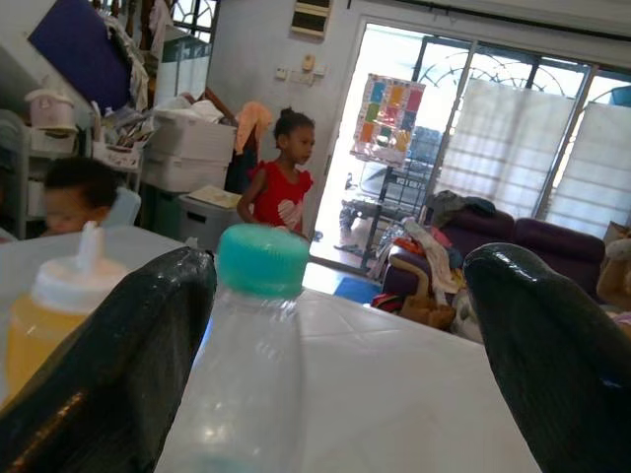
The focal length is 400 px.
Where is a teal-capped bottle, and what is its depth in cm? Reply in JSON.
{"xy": [233, 396], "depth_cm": 12.3}
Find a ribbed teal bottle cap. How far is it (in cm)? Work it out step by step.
Pixel: (261, 260)
Opposite edges: (217, 251), (304, 271)
Apparent span = √((304 − 217)² + (271 − 251)²) = 89 px
Physical span ≈ 2.8 cm
Depth = focal length × physical span ÷ apparent span = 400 × 2.8 ÷ 89 = 12.6 cm
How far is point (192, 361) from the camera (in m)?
0.087
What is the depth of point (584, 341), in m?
0.062
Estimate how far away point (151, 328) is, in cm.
6.4
